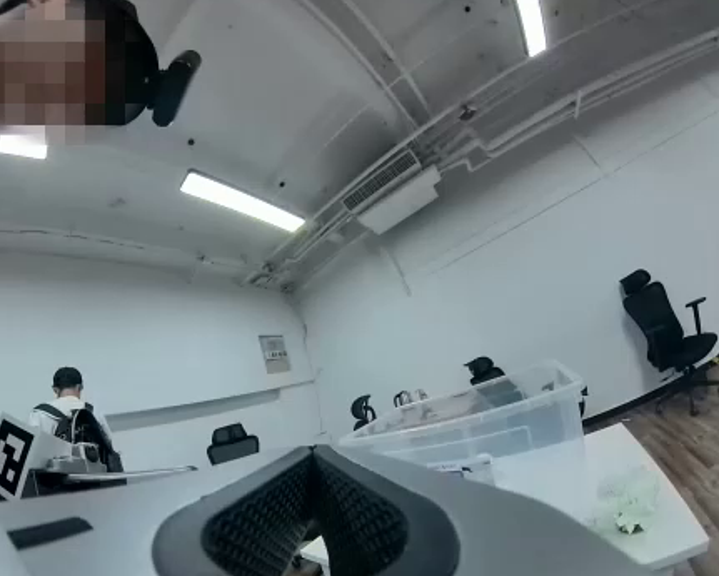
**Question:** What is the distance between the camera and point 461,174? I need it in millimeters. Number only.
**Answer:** 3054

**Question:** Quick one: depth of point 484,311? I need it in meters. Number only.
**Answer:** 2.714

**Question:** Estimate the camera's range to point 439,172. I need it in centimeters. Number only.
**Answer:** 262.4

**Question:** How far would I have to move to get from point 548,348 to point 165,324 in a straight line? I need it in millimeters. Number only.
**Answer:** 4014

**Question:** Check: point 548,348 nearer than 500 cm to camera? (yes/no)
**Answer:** yes

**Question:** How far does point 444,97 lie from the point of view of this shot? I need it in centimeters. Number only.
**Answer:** 252.0

